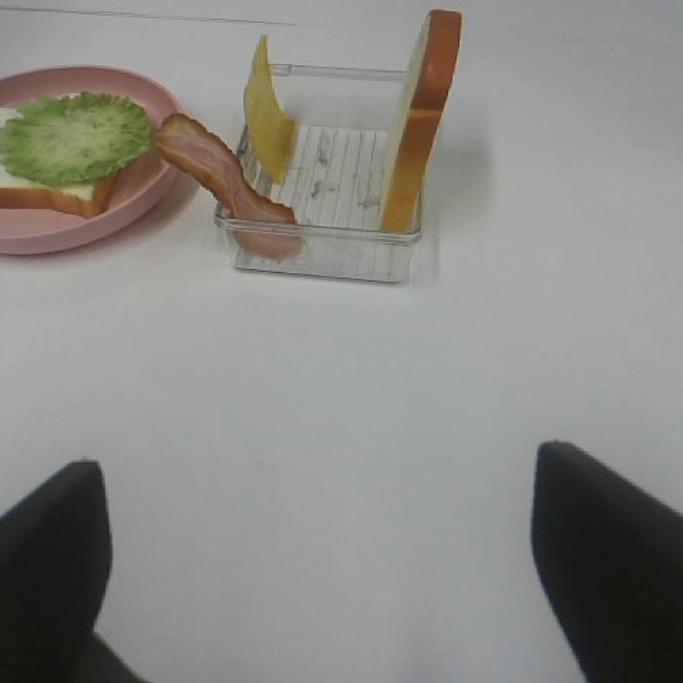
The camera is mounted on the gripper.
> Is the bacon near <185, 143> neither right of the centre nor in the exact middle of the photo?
yes
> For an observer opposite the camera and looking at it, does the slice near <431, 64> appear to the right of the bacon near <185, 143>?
no
